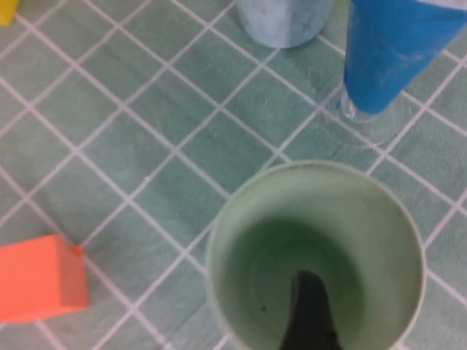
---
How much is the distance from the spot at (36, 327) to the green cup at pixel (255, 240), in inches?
5.3
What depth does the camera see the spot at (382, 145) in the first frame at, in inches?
10.9
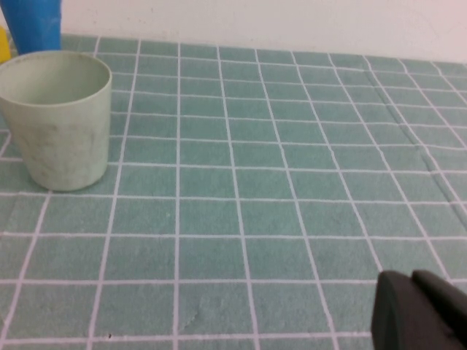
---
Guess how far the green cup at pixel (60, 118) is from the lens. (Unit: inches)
11.5
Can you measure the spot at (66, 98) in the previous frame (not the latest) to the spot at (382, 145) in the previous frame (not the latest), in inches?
8.3
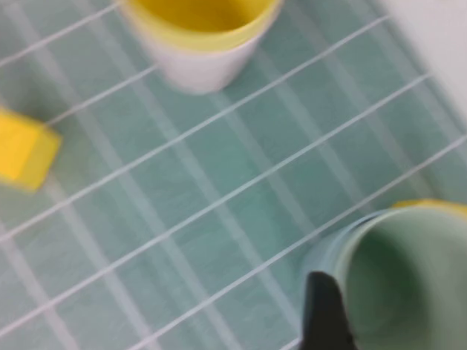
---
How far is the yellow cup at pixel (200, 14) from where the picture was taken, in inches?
11.7
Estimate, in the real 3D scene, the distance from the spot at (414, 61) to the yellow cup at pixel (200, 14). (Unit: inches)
6.0
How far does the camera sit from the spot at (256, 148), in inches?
11.8
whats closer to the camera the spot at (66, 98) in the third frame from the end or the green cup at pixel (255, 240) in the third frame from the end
green cup at pixel (255, 240) in the third frame from the end
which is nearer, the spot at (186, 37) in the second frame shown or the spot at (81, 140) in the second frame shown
spot at (81, 140) in the second frame shown
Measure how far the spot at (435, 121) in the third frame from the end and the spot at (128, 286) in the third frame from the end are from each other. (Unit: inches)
8.4
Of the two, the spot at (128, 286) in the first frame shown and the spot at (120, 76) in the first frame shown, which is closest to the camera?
spot at (128, 286) in the first frame shown
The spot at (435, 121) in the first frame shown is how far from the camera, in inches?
11.1
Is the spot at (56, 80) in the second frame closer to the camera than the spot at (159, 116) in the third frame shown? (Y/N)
N
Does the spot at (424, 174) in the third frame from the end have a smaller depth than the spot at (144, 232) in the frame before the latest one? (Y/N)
Y
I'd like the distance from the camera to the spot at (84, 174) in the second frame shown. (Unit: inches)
13.5
